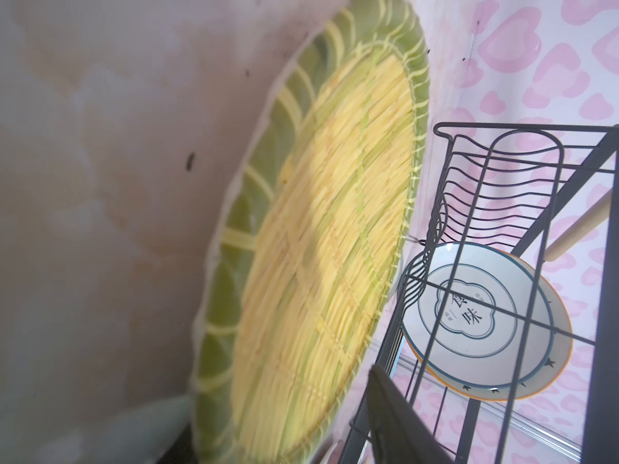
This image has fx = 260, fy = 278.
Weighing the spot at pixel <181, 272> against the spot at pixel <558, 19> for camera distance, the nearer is the spot at pixel <181, 272>.
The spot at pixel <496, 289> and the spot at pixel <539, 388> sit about 12.8 centimeters from each other.
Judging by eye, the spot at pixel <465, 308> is 41.2 centimeters from the camera.
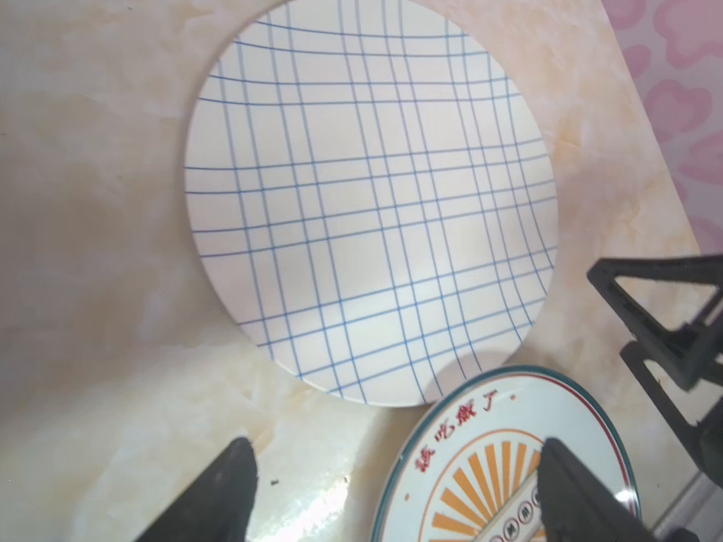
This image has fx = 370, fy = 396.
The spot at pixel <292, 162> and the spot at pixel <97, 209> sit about 10.0 centimeters from each other.
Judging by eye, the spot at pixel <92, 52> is 20.4 centimeters from the camera.
